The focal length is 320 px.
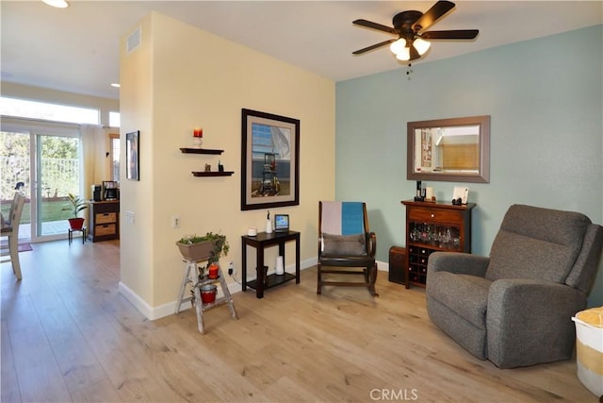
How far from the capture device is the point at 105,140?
254 inches

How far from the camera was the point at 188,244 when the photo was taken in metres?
2.75

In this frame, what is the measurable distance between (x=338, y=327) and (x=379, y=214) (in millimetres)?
2059

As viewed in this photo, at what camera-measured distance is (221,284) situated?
294 centimetres

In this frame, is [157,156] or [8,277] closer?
[157,156]

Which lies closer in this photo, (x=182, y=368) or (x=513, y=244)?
(x=182, y=368)

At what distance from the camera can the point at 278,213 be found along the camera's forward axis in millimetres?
4070

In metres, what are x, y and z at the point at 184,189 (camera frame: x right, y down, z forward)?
(-1.14, -0.12, 3.08)

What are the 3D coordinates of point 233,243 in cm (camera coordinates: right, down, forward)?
(-77, 47, 356)

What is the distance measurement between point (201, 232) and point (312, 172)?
1.92m

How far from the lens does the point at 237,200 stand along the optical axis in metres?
3.57

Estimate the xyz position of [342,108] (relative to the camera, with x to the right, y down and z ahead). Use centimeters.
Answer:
(62, -142, 479)

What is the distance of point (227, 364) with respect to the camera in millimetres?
2236

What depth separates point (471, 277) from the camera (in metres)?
2.77

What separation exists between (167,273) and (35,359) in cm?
107

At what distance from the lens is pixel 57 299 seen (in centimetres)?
329

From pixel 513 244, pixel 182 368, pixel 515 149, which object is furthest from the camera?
pixel 515 149

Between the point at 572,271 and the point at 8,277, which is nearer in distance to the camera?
the point at 572,271

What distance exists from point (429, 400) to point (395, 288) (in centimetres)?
190

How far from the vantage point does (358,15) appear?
2816 millimetres

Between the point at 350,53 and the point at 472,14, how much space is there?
4.29 ft

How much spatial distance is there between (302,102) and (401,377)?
343 cm

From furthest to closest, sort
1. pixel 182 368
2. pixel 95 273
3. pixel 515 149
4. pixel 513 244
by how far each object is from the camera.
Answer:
pixel 95 273, pixel 515 149, pixel 513 244, pixel 182 368
